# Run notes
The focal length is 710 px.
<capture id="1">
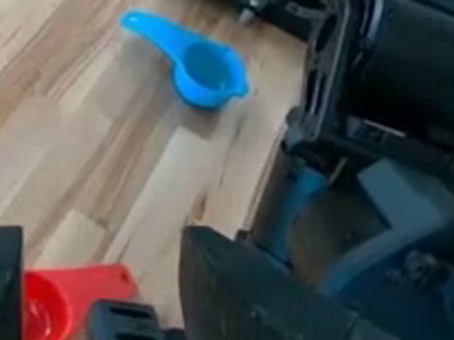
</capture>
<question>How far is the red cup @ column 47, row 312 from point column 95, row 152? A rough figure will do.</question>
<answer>around 17 centimetres</answer>
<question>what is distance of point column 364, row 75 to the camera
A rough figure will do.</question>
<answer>around 31 centimetres</answer>
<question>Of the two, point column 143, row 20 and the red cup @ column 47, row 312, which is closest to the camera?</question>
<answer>the red cup @ column 47, row 312</answer>
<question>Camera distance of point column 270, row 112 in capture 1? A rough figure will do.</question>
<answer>around 75 centimetres</answer>
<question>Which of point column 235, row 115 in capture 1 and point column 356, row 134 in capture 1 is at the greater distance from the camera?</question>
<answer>point column 235, row 115 in capture 1</answer>
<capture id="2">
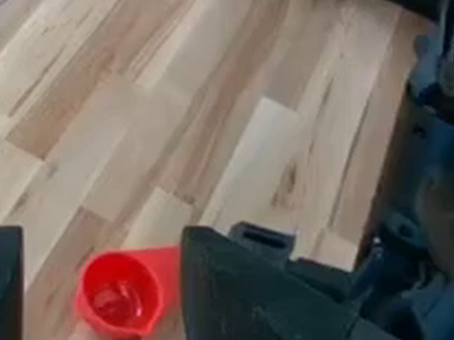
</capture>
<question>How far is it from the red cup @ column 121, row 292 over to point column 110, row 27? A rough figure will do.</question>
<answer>around 27 centimetres</answer>
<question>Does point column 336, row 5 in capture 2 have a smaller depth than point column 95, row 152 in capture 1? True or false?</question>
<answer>false</answer>
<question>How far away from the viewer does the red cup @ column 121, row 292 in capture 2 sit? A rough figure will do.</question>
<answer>around 52 centimetres</answer>
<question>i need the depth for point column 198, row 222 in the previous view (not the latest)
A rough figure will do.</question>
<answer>around 63 centimetres</answer>
